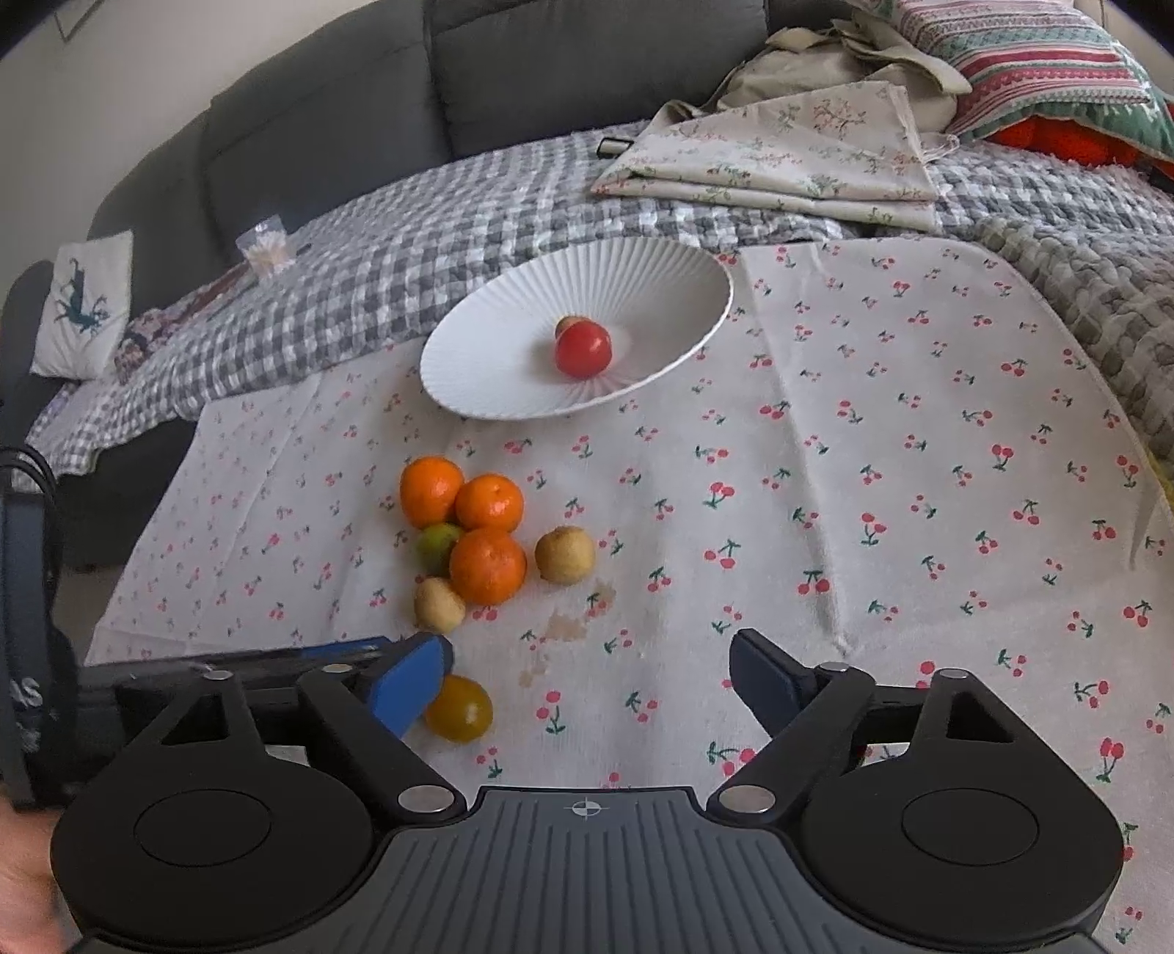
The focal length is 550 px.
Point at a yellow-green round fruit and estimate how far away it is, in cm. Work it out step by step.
Pixel: (564, 555)
Edges: (535, 555), (595, 555)
Span in pixels = 595 - 535 = 60 px
Actual span ≈ 2.8 cm
Distance from the camera = focal length * actual span / span in pixels = 550 * 2.8 / 60 = 25.7 cm
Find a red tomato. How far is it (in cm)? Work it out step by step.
Pixel: (585, 343)
Edges: (583, 319), (583, 379)
Span in pixels = 379 - 319 = 60 px
Actual span ≈ 3.9 cm
Distance from the camera = focal length * actual span / span in pixels = 550 * 3.9 / 60 = 35.8 cm
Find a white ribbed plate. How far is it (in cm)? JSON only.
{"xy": [658, 296], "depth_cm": 36.9}
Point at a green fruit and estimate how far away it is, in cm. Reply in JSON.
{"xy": [438, 538], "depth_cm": 27.3}
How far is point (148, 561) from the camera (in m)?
0.39
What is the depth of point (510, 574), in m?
0.25
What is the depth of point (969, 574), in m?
0.20
